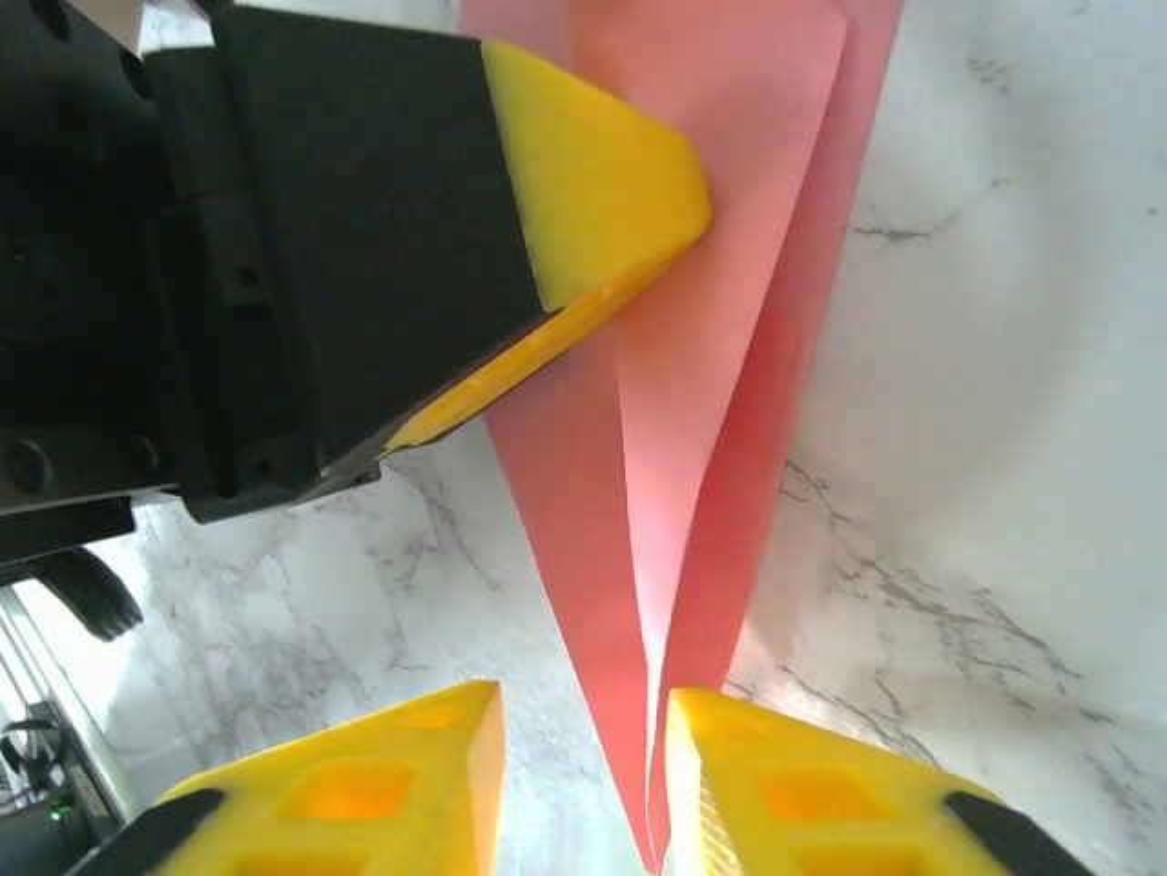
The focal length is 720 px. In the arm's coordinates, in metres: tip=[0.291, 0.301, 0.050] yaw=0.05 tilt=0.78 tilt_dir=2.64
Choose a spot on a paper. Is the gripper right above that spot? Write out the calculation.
Paper: at (642, 451)
Spot straight below the gripper: (730, 649)
Offset right in the image ≈ -0.016 m
Offset up in the image ≈ 0.033 m
Image right, in the arm's axes = (cos(yaw), sin(yaw)) = (cos(0.05), sin(0.05)) = (0.999, 0.050)
Image up, in the arm's axes = (-sin(yaw), cos(yaw)) = (-0.050, 0.999)
Move = offset right × image right + offset up × image up = -0.016 × (0.999, 0.050) + 0.033 × (-0.050, 0.999) = (-0.018, 0.032) m
Goal = tip + move = (0.291, 0.301) + (-0.018, 0.032) = (0.273, 0.333) m
Length of the move = √((-0.018)² + 0.032²) = 0.037 m
Lined up (within 0.02 m)? 0.037 ≥ 0.02, so no
